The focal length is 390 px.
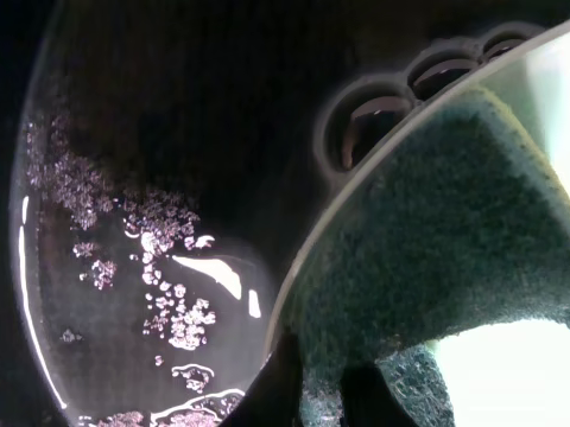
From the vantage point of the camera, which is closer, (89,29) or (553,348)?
(89,29)

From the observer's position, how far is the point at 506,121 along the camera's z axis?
0.095 meters

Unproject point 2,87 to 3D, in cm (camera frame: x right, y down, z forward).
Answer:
(-5.4, -2.4, 7.9)

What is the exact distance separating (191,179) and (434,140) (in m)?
0.059

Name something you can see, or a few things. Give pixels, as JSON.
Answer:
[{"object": "dark green sponge", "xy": [448, 256]}]

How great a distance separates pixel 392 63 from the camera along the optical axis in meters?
0.082

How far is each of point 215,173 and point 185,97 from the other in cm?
1.8

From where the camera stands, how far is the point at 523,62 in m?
0.090

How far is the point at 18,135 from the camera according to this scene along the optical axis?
3.29 inches

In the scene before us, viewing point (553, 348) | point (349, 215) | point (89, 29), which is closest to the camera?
point (89, 29)

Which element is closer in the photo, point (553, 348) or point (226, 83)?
point (226, 83)

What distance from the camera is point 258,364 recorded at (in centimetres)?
11.8

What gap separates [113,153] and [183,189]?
16mm

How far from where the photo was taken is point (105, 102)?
8.2 centimetres

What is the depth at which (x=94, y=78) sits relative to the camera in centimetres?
8.0

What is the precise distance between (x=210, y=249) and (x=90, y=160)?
0.109 feet

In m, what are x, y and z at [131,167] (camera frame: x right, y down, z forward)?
(-0.034, -0.010, 0.088)

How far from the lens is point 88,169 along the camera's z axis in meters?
0.088
